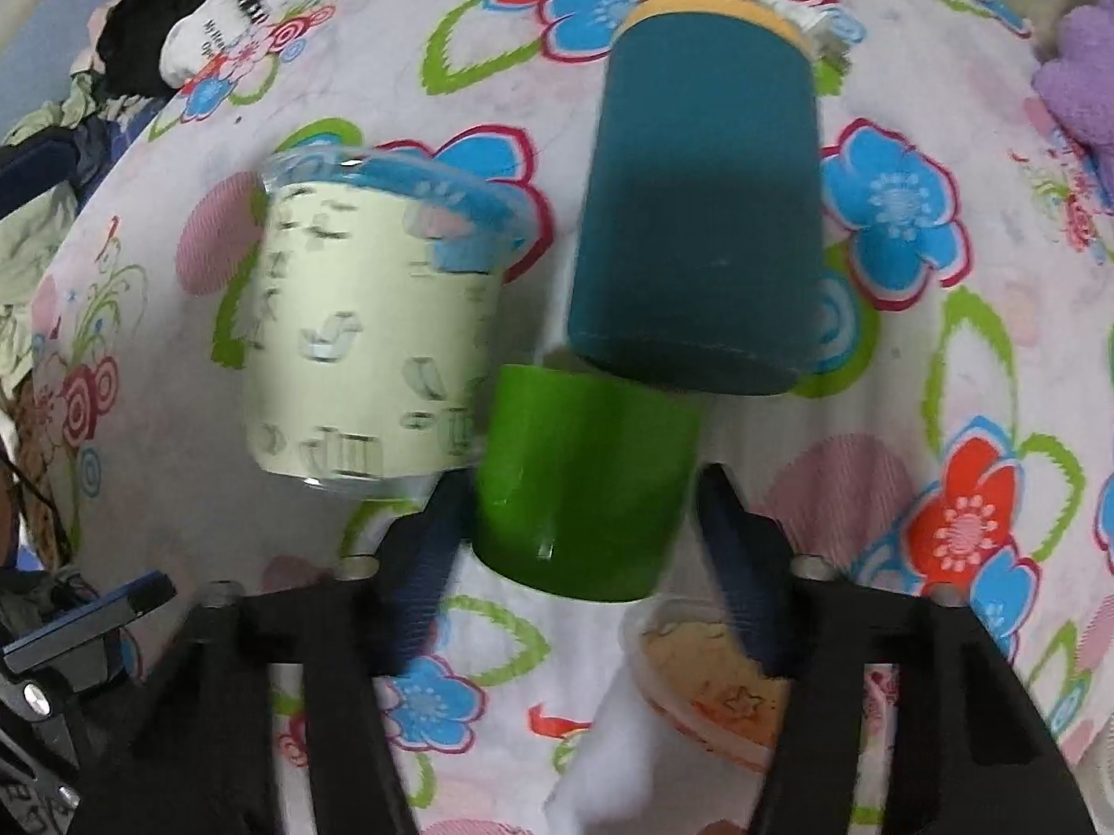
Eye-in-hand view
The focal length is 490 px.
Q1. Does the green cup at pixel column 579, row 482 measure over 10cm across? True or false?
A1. False.

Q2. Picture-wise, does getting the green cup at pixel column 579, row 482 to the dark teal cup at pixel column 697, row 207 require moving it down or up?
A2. Up.

